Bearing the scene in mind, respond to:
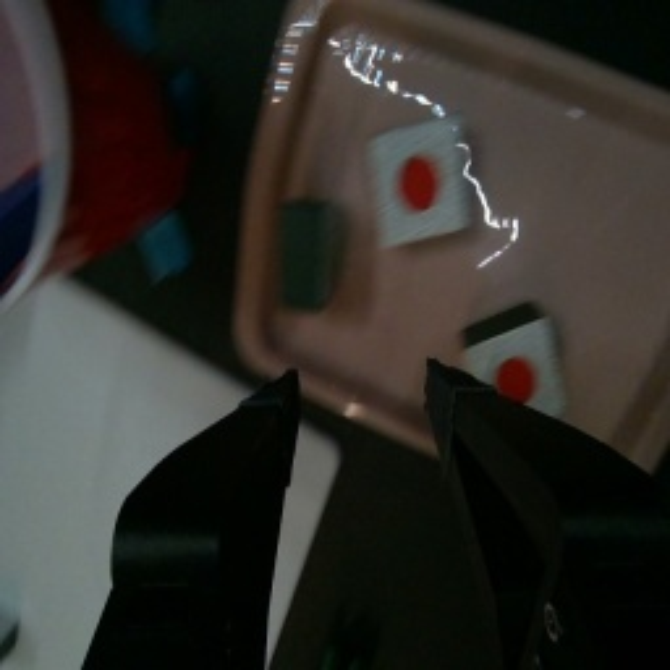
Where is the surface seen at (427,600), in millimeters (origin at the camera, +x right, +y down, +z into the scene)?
(59, 131, 268)

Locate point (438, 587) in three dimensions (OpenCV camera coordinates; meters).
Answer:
(0.066, 0.123, 0.265)

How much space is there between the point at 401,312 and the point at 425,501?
9.1 cm

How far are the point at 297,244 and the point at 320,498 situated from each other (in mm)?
124

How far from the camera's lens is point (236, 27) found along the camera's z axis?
9.11 inches

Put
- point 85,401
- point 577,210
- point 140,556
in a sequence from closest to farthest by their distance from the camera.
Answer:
point 140,556, point 577,210, point 85,401

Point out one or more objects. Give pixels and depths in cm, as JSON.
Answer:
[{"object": "dark block", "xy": [315, 249], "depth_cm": 22.9}, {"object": "pink tray", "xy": [561, 160], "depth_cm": 20.2}]

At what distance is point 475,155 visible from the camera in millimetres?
214

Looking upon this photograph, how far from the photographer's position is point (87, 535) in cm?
30.4

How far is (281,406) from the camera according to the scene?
0.117m

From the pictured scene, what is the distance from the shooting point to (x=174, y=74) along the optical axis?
24.0 cm

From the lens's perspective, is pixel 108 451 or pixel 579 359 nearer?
pixel 579 359

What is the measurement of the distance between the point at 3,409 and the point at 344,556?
0.854 feet

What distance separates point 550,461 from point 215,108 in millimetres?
228

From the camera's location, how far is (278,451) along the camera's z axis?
11.8 centimetres

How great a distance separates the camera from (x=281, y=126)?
228 millimetres

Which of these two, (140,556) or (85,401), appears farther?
(85,401)

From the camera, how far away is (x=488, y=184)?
0.704ft
